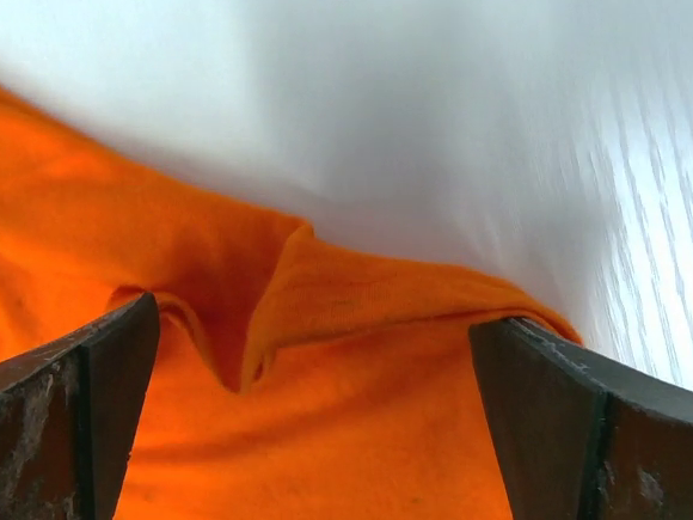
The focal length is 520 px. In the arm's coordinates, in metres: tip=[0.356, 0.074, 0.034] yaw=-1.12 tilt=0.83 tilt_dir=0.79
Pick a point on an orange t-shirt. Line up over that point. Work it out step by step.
Orange t-shirt: pixel (0, 230)
Going straight down, the gripper lands at: (312, 307)
Gap right in the image ≈ -0.105 m
Gap up in the image ≈ 0.020 m
Image right, in the arm's axes = (cos(yaw), sin(yaw)) = (cos(-1.12), sin(-1.12)) = (0.436, -0.900)
Image up, in the arm's axes = (-sin(yaw), cos(yaw)) = (0.900, 0.436)
Move = gap right × image right + gap up × image up = -0.105 × (0.436, -0.900) + 0.020 × (0.900, 0.436) = (-0.028, 0.103) m
New position = tip + move = (0.356, 0.074) + (-0.028, 0.103) = (0.328, 0.177) m
Length of the move = √((-0.028)² + 0.103²) = 0.107 m
Already lined up (within 0.02 m)? 0.107 ≥ 0.02, so no
